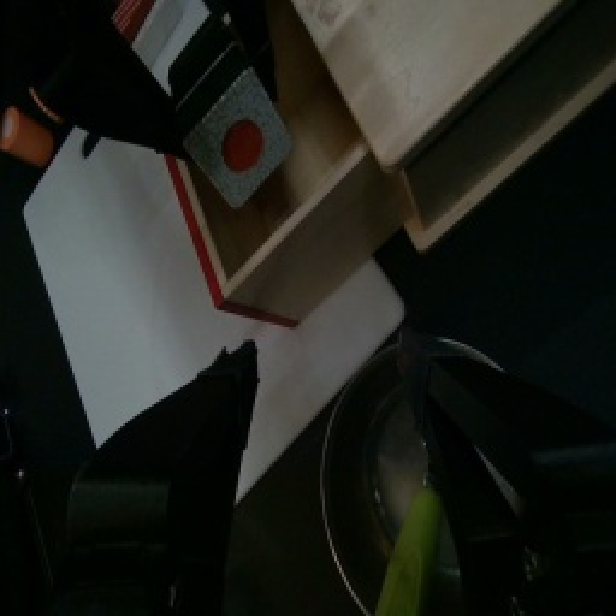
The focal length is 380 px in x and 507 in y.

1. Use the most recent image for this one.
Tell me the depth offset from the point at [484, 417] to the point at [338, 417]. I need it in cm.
11.5 centimeters
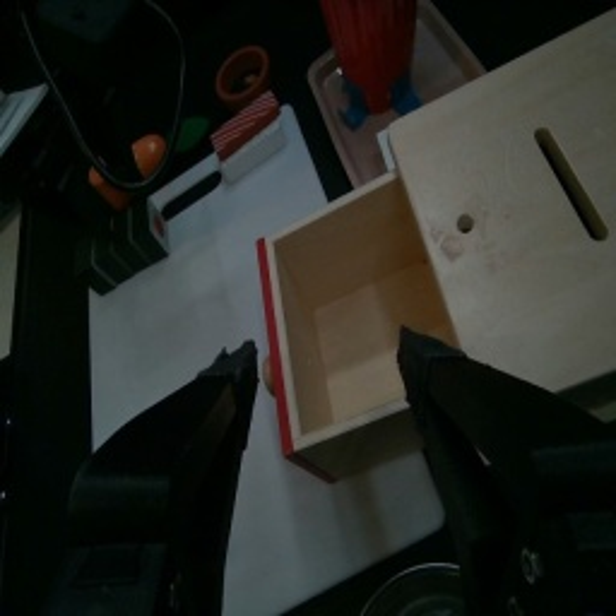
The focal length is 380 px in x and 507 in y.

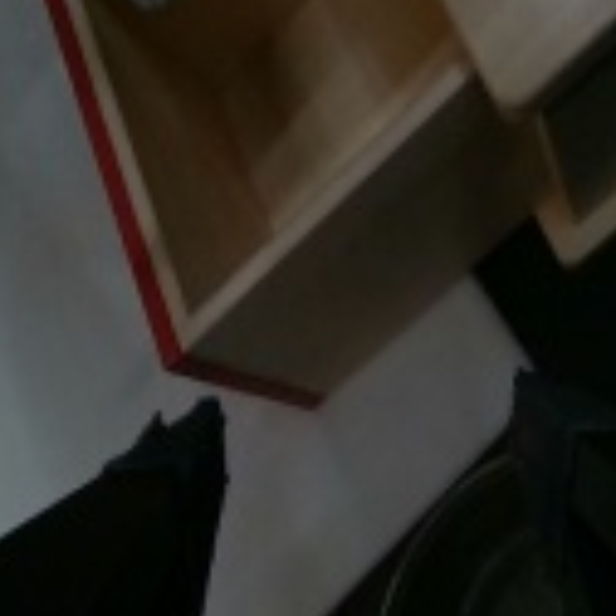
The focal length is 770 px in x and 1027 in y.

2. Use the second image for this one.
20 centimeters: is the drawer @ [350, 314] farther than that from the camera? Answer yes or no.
yes
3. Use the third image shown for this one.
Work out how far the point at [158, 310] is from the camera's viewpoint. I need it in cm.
19.9 centimeters
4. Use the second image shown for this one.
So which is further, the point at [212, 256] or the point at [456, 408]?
the point at [212, 256]
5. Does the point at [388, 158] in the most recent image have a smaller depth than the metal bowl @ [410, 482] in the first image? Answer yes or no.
yes
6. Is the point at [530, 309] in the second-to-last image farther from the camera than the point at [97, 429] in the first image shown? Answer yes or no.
no
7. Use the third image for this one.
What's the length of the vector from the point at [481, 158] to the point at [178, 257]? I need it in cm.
8.1 centimeters
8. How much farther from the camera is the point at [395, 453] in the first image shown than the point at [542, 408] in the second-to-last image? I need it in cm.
13.9 centimeters
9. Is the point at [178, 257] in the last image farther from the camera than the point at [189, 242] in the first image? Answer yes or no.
no
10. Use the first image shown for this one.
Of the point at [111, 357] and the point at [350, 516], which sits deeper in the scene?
the point at [111, 357]
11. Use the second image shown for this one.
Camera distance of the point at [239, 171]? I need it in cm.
38.6 centimeters
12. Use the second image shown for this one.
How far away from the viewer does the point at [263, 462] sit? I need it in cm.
28.0 centimeters
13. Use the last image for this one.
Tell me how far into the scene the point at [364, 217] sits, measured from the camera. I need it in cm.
18.9 centimeters
